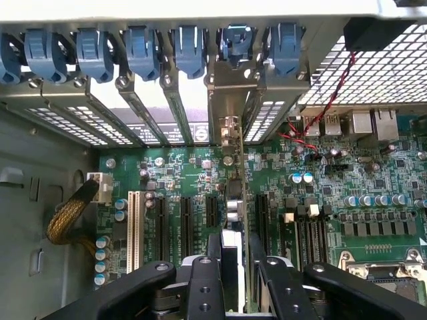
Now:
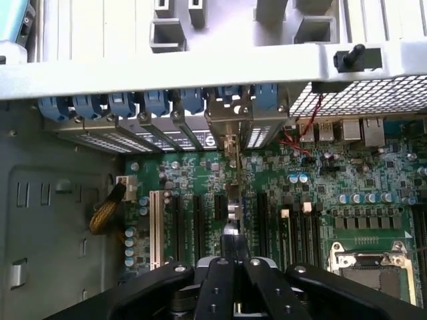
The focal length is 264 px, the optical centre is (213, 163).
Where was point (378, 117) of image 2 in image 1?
[391, 108]
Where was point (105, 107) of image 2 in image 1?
[73, 67]
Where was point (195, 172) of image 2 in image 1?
[183, 170]
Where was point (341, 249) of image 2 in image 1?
[352, 259]
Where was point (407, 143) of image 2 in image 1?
[417, 141]
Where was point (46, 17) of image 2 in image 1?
out of view
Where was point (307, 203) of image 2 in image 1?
[313, 205]
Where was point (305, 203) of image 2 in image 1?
[311, 206]
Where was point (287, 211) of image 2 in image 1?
[291, 214]
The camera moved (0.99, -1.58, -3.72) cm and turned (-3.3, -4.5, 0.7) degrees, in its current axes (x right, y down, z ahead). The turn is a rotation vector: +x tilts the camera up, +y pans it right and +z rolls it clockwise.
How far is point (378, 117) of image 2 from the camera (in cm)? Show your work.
In image 1: (391, 108)
Lens distortion: small
Corrected for the turn = (391, 108) rotated by (3.3, 4.5, -0.7) degrees = (425, 86)
Disparity in x = 425 - 378 = 47 px
Pixels from centre = 425 - 213 = 212 px
Depth = (focal length · move right - pixels from centre · move ahead) / disparity = (264 · 0.99 - 212 · (-3.72)) / 47 = (261.36 - (-788.64)) / 47 = 1050 / 47 = 22.3 cm
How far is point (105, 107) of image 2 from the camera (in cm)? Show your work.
In image 1: (73, 67)
Lens distortion: small
Corrected for the turn = (73, 67) rotated by (3.3, 4.5, -0.7) degrees = (95, 55)
Disparity in y = 55 - 107 = -52 px
Pixels from centre = 55 - 163 = -108 px
Depth = (focal length · move down - pixels from centre · move ahead) / disparity = (264 · (-1.58) - (-108) · (-3.72)) / (-52) = (-417.12 - 401.76) / (-52) = -818.88 / (-52) = 15.7 cm
